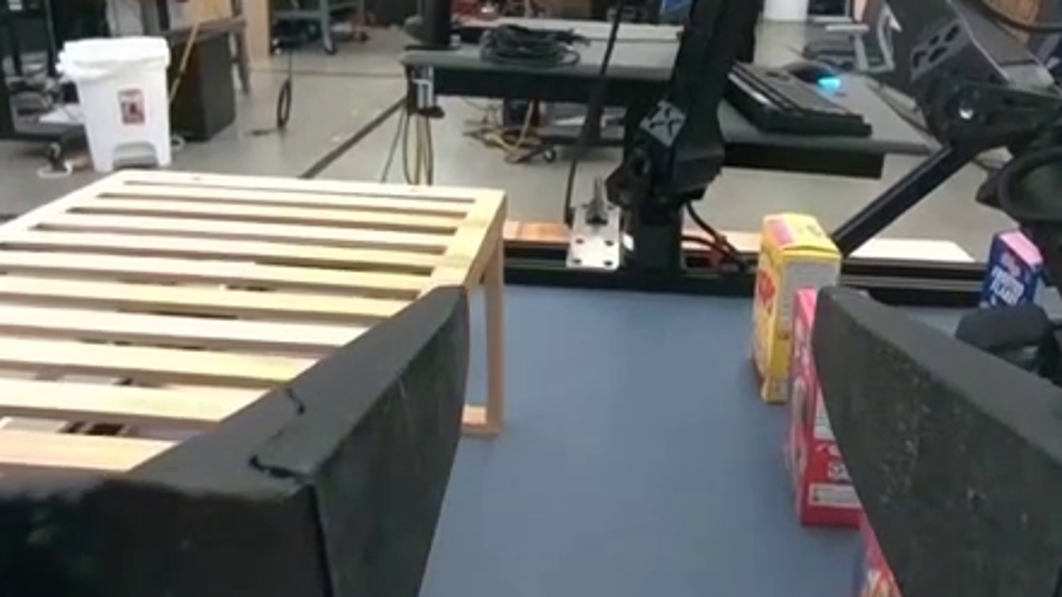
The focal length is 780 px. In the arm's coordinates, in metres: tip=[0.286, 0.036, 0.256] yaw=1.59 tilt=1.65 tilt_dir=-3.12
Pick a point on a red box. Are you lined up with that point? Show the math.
Red box: pixel (819, 477)
Spot straight below the gripper: below the picture
Gap right in the picture ≈ 0.134 m
Gap up in the picture ≈ 0.283 m
Picture right, in the arm's axes = (cos(yaw), sin(yaw)) = (cos(1.59), sin(1.59)) = (-0.019, 1.000)
Picture up, in the arm's axes = (-sin(yaw), cos(yaw)) = (-1.000, -0.019)
Move = gap right × picture right + gap up × picture up = 0.134 × (-0.019, 1.000) + 0.283 × (-1.000, -0.019) = (-0.286, 0.129) m
Target = tip + move = (0.286, 0.036) + (-0.286, 0.129) = (0.000, 0.165) m
Distance to move = √((-0.286)² + 0.129²) = 0.314 m
Lined up (within 0.02 m)? 0.314 ≥ 0.02, so no
